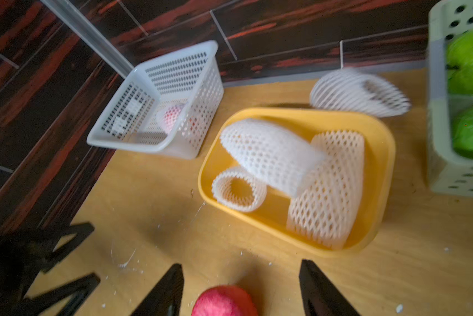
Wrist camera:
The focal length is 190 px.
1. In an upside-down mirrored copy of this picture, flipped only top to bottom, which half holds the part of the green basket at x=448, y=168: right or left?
right
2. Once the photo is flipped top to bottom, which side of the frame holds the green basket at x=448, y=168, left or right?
right
